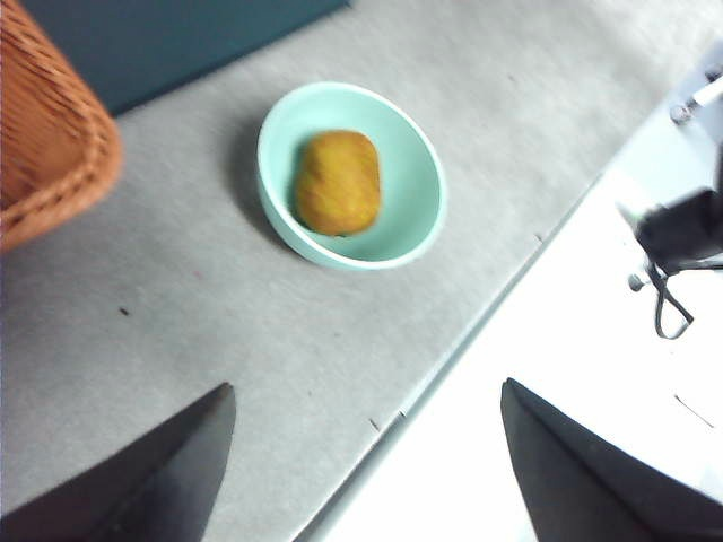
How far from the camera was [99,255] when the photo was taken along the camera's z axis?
27.7cm

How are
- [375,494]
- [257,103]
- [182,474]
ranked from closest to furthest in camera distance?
[182,474] < [375,494] < [257,103]

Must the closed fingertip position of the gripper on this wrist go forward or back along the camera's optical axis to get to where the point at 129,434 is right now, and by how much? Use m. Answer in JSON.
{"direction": "forward", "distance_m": 0.136}

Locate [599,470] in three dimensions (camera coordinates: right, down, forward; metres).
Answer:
(0.036, 0.031, 0.081)

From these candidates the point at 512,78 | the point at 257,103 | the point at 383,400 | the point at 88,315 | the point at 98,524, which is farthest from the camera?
the point at 512,78

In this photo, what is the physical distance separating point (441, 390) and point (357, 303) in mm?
81

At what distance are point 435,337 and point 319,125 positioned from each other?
0.164m

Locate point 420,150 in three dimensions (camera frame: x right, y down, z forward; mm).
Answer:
(34, -80, 341)

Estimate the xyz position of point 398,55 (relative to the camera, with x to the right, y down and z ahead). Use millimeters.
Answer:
(23, -179, 426)

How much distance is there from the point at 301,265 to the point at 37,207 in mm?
150

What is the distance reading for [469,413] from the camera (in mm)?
349

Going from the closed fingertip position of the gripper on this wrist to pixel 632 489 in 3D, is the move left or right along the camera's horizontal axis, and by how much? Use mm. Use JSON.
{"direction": "right", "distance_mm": 37}

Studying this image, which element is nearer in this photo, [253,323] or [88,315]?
[88,315]

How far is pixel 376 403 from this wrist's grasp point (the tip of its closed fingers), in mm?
206

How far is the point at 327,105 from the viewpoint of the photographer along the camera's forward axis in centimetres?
33.0

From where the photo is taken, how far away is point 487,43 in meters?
0.481

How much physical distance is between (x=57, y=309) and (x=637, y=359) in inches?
16.83

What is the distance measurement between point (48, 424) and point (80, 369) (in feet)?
0.092

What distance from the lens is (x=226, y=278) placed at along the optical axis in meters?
0.305

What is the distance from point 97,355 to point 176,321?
1.63 inches

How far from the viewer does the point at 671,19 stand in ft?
2.185

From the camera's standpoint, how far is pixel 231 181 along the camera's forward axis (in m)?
0.326

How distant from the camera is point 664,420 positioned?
1.411ft

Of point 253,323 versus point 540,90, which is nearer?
point 253,323

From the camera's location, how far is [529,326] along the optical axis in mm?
396

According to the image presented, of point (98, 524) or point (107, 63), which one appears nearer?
point (98, 524)

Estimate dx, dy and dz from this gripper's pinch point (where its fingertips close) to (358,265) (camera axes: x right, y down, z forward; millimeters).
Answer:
(-8, -33, 174)
